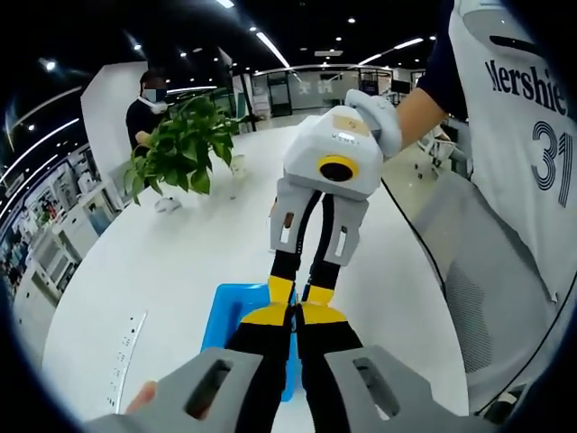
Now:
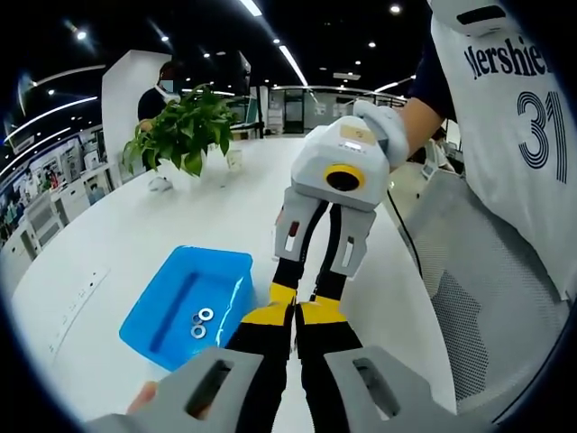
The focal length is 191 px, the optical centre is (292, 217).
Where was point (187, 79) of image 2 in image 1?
[167, 81]
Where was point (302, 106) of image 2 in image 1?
[287, 88]
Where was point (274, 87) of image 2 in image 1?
[256, 73]
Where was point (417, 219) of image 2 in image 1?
[426, 215]
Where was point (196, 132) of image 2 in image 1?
[198, 152]
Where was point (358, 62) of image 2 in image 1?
[339, 38]
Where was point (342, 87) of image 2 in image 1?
[324, 64]
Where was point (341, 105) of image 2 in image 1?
[325, 82]
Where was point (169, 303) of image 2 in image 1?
[223, 335]
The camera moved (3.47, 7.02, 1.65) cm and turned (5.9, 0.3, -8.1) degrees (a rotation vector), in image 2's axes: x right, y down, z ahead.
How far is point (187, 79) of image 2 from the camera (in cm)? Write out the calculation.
In image 1: (167, 81)
Lens distortion: too large to triangulate
Depth by eye ≈ 363.8 cm
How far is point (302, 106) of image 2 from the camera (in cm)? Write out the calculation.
In image 1: (287, 88)
Lens distortion: too large to triangulate
Depth by eye ≈ 564.8 cm
